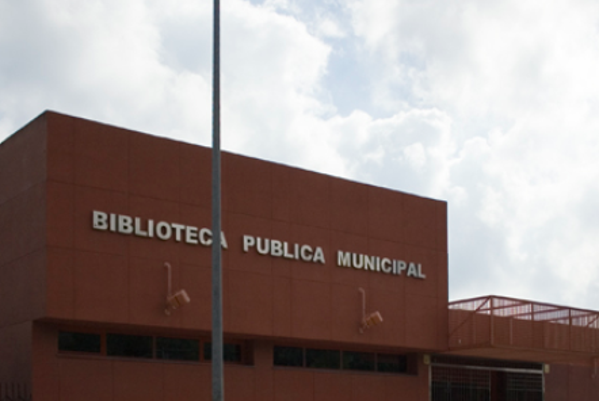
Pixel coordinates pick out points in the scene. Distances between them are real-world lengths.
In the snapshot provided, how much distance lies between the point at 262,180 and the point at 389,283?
14.5ft

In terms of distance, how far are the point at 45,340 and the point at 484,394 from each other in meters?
13.4

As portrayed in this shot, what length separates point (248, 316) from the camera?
2110 centimetres

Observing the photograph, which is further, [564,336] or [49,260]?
[564,336]

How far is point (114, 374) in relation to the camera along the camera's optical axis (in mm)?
19495

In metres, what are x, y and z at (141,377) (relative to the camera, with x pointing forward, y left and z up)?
(19.88, 3.17, -3.56)

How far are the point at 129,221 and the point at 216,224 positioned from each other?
4.54 metres

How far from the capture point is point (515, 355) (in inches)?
1044

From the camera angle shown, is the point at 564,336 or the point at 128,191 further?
the point at 564,336

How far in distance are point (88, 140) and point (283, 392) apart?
7130 mm

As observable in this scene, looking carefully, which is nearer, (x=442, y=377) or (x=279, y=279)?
(x=279, y=279)

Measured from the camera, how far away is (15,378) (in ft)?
63.1

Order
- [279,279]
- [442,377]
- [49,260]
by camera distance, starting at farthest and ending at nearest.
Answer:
[442,377] → [279,279] → [49,260]

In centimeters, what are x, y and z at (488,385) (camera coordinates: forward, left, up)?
(2746, -530, -518)

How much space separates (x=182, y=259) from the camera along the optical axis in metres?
20.4

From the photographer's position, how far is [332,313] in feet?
74.6

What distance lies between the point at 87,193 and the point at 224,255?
10.6 ft

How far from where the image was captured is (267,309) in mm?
21422

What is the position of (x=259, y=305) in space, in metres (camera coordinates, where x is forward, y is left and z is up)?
(21.31, 0.86, -2.26)

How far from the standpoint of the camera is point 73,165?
1922cm

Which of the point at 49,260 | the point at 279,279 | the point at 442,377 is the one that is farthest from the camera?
the point at 442,377

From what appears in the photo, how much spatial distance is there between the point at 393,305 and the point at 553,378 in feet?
25.5

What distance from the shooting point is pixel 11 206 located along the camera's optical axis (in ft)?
66.1
